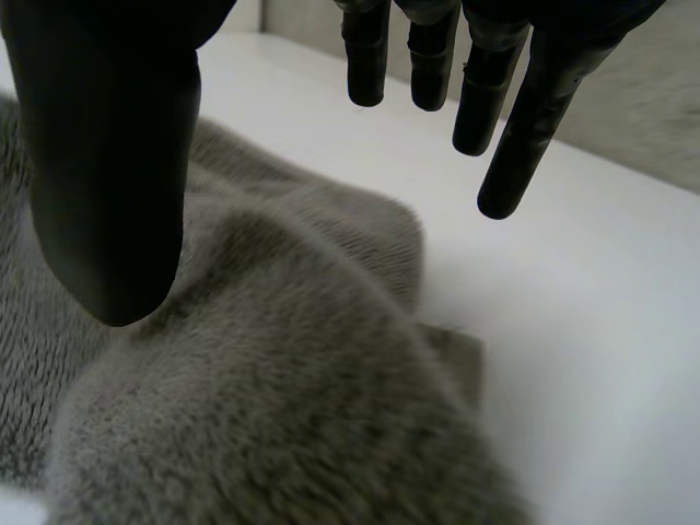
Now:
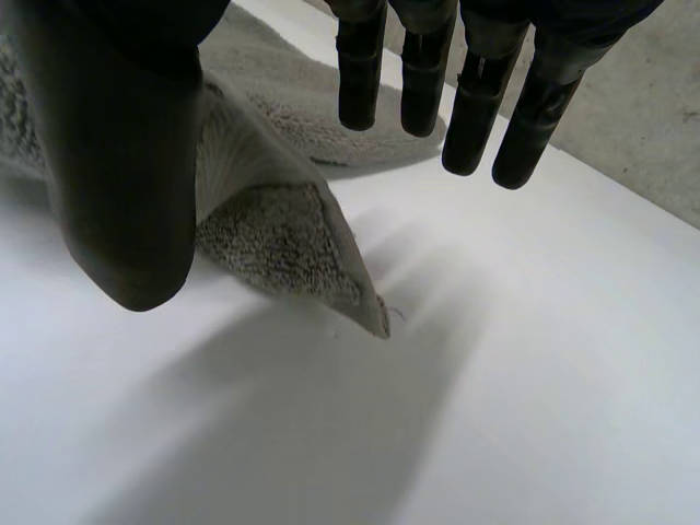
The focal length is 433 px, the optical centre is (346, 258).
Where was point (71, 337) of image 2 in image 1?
out of view
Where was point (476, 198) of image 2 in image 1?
[650, 330]
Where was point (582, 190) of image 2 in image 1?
out of view
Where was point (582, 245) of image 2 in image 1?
out of view
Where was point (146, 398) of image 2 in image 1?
out of view
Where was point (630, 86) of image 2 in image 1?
out of view
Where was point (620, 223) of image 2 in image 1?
out of view
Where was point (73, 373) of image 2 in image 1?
out of view
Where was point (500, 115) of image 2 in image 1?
[656, 180]
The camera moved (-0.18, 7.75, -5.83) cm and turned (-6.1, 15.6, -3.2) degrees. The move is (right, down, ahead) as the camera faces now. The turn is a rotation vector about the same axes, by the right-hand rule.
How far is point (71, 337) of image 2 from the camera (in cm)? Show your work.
Match in image 1: out of view, so can't triangulate
Depth by eye ≈ 19.8 cm
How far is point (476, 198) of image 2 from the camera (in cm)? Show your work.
Match in image 1: (650, 330)
Lens distortion: small
Without the rotation = (650, 330) rotated by (6.1, -15.6, 3.2) degrees = (494, 288)
Parallax in y = 288 - 198 = 90 px
Pixels from centre = 288 - 258 = 30 px
Depth = (focal length · move down - pixels from centre · move ahead) / parallax = (433 · 7.75 - 30 · (-5.83)) / 90 = (3355.75 - (-174.9)) / 90 = 3530.65 / 90 = 39.2 cm
